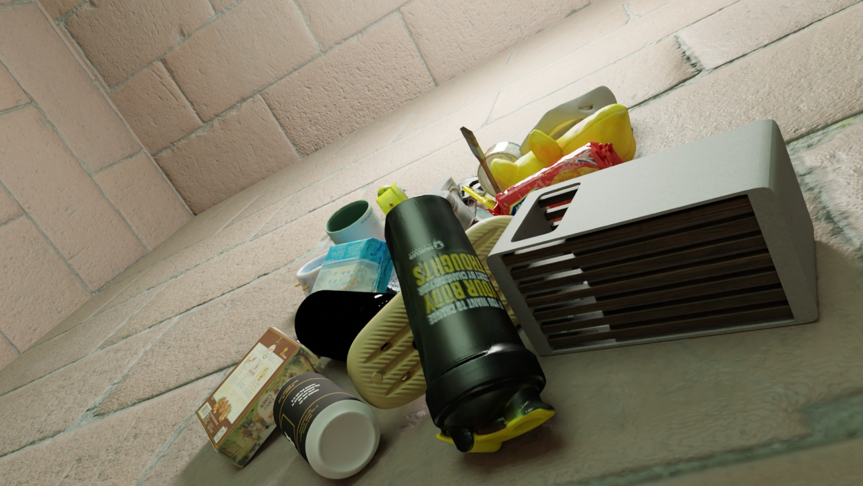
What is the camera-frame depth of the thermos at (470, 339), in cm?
52.5
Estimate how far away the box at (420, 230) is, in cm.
94.6
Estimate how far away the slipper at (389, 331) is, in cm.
63.8
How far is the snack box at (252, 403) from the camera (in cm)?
75.4
